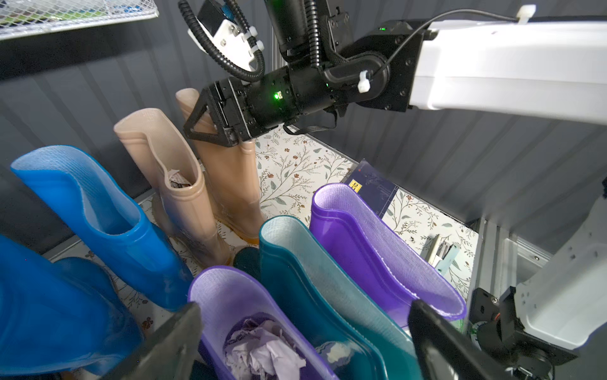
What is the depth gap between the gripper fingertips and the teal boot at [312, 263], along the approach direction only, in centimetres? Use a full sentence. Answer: Looking down the gripper's axis, the fingertips are behind the teal boot at [312, 263] by 7 cm.
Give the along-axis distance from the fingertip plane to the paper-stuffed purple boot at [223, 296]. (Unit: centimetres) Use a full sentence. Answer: Projected onto the approach axis, the distance from the fingertips to the paper-stuffed purple boot at [223, 296] comes to 7 cm.
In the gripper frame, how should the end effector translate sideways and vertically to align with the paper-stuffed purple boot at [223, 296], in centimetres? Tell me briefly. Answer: Move 7 cm left and 8 cm down.
